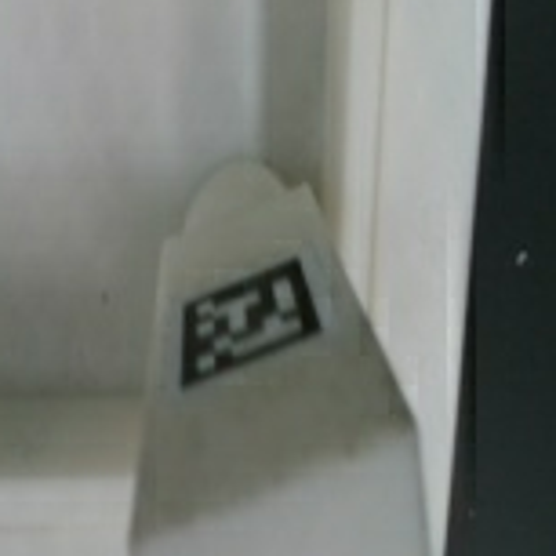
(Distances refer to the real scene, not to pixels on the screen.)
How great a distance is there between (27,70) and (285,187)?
0.205 feet

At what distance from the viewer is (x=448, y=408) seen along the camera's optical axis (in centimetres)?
13.0

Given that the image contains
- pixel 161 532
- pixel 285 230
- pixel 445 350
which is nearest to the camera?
pixel 161 532

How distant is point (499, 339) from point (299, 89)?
0.069 metres

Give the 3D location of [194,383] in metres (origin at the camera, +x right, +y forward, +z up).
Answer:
(-0.011, 0.075, -0.008)

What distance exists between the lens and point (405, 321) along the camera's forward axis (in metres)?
0.125

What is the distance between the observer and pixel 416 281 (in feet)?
0.406

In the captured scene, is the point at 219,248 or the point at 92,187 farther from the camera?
the point at 92,187

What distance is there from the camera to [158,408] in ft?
0.240

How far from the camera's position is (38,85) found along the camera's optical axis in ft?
0.435

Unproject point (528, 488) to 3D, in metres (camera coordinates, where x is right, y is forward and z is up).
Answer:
(0.073, 0.170, -0.035)

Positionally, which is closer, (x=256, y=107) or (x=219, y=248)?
(x=219, y=248)

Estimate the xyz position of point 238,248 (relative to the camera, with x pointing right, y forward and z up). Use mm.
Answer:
(-7, 105, 3)

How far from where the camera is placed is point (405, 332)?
0.412ft

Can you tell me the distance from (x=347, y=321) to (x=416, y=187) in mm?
49

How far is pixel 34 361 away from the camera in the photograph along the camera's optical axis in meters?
0.142

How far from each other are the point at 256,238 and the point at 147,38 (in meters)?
0.047

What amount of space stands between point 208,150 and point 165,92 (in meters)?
0.013

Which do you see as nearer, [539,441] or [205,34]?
[205,34]

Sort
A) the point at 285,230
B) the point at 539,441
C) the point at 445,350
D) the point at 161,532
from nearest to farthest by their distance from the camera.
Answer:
the point at 161,532, the point at 285,230, the point at 445,350, the point at 539,441

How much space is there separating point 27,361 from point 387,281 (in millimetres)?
89

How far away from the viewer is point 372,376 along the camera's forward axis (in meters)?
0.066

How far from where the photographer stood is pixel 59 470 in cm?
12.3
